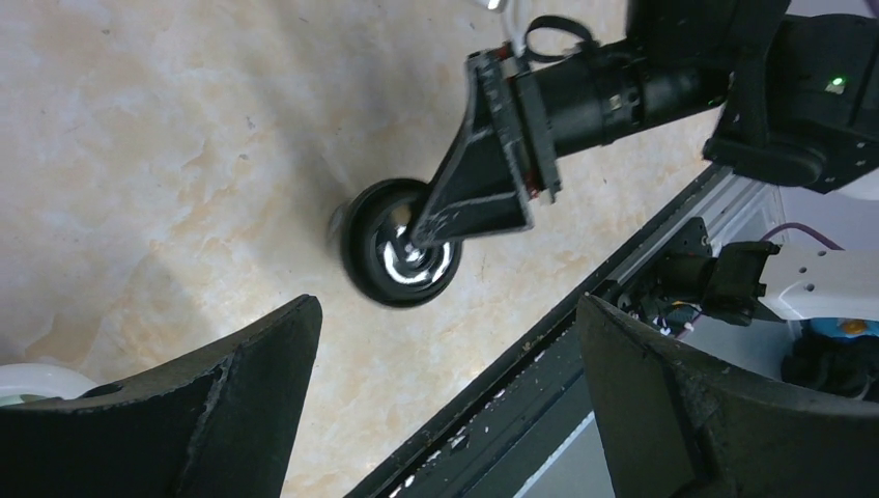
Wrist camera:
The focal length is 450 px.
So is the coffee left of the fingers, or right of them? left
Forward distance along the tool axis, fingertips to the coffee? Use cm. 9.9
